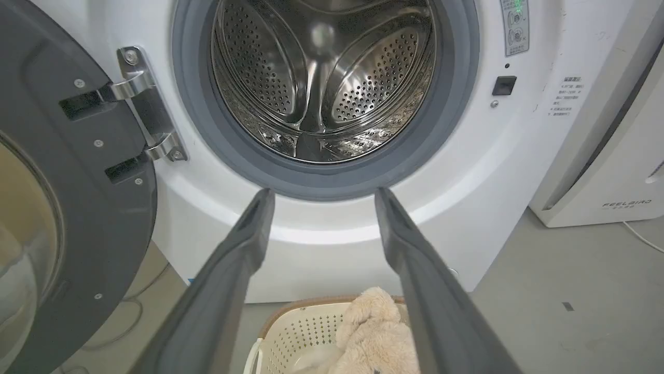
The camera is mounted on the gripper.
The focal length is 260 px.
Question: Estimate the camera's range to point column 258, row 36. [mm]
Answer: Roughly 583 mm.

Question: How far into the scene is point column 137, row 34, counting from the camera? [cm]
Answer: Roughly 24.8 cm.

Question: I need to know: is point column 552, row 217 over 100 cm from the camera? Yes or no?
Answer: No.

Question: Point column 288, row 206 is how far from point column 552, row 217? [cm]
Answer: Roughly 73.2 cm.

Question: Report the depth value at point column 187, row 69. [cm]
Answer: Roughly 27.1 cm.

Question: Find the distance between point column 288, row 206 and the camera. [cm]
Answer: Roughly 40.0 cm.

